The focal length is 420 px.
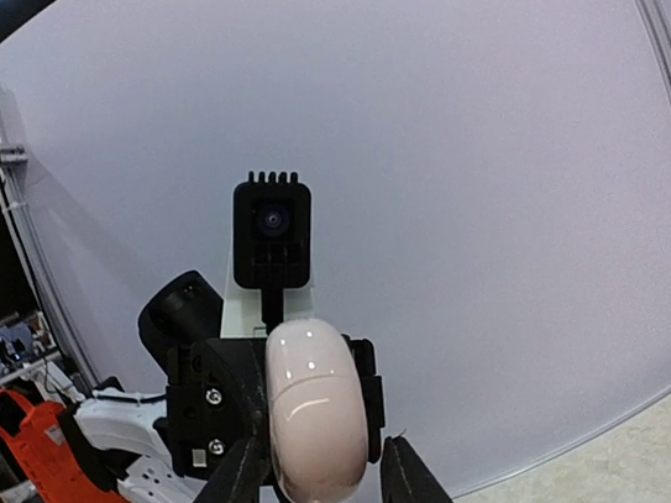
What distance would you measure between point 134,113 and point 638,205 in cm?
74.4

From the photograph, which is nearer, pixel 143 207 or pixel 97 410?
pixel 97 410

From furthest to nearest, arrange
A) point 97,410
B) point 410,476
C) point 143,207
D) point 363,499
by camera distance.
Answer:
point 363,499, point 143,207, point 97,410, point 410,476

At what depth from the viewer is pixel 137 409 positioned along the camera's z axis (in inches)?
13.65

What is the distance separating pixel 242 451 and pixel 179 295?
7.29 inches

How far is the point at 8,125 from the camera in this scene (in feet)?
1.664

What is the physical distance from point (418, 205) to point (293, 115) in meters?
0.194

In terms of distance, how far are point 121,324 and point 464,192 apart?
20.42 inches

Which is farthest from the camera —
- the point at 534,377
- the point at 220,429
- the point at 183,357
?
the point at 534,377

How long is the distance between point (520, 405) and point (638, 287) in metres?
0.265

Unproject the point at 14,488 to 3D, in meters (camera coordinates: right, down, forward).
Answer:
(-2.376, 1.817, 2.163)

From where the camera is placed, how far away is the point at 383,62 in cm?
49.1

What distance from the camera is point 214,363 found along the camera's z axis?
15.5 cm

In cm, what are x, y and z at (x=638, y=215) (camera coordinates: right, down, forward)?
(46.3, -5.1, 52.9)

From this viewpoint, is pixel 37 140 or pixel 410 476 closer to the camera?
pixel 410 476

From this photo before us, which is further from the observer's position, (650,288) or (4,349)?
(4,349)

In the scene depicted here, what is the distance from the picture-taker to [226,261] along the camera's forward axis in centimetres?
54.4

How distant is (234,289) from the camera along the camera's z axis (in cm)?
20.9

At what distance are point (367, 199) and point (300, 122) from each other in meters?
0.128

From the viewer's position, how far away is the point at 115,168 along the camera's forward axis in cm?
52.1

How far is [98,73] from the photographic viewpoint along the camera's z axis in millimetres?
493

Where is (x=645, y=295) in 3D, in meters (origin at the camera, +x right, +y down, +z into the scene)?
(0.501, 0.074, 0.553)

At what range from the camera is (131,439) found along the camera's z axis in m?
0.349
